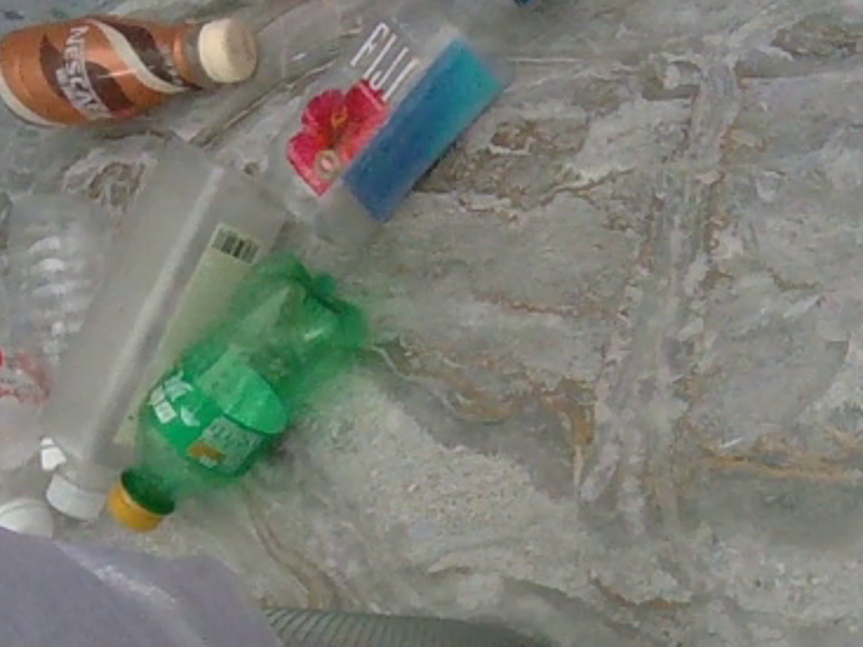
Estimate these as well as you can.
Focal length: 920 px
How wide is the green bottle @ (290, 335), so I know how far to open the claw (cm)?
5.9 cm
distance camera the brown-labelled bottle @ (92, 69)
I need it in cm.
51.8 cm
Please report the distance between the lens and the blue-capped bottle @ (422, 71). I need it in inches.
15.7 in
